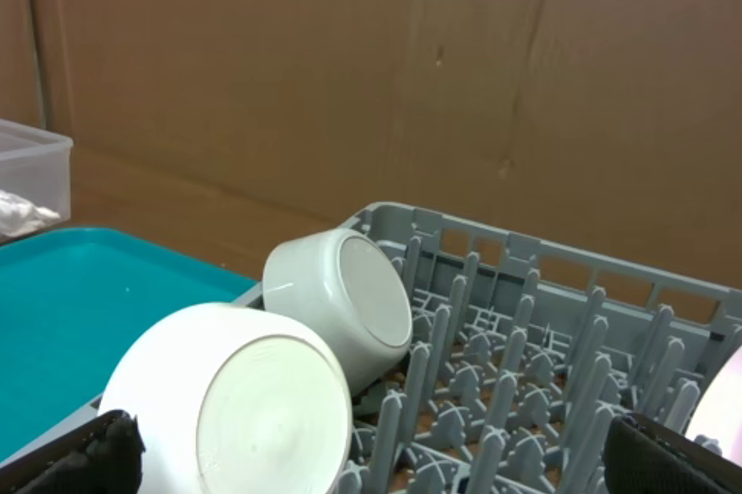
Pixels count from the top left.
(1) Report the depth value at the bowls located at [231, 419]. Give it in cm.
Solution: 19.8 cm
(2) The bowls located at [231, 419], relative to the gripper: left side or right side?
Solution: left
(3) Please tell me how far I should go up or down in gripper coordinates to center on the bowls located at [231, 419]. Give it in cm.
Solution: down 7.1 cm
